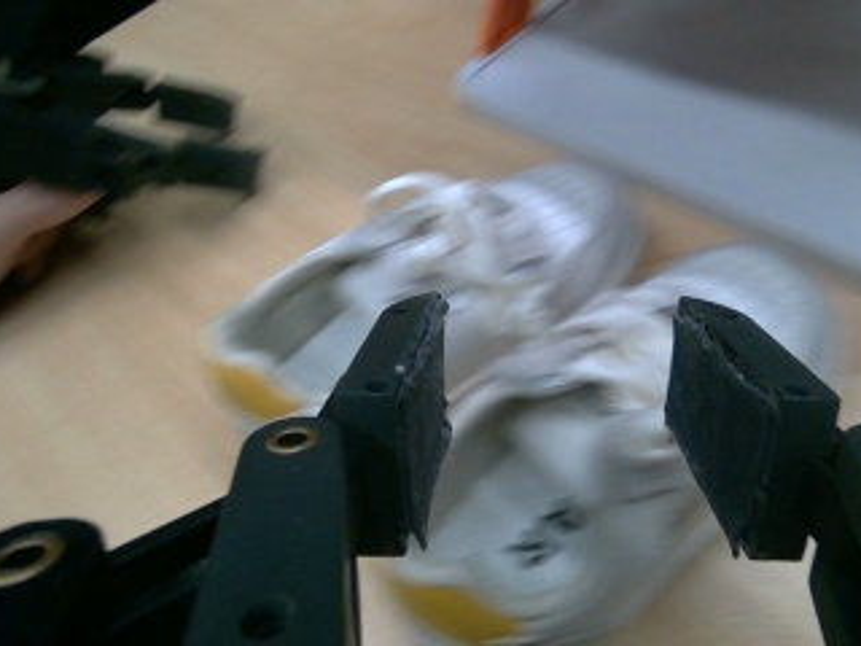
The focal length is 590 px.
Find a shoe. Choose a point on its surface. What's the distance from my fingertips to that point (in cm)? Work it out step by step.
Where the fingertips would meet: pixel (556, 356), depth ≈ 11.2 cm
Shoe: pixel (520, 243), depth ≈ 18.5 cm
Ahead = object depth − fingertip depth = 18.5 − 11.2 = 7.3 cm
Right of the fingertips ≈ -0.6 cm
Down from the fingertips ≈ -3.1 cm
Total distance = √(ahead² + right² + down²) = √(7.3² + (-0.6)² + (-3.1)²) = 8.0 cm
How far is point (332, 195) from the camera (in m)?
0.292
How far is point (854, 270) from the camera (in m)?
0.209
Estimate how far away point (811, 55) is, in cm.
27.6
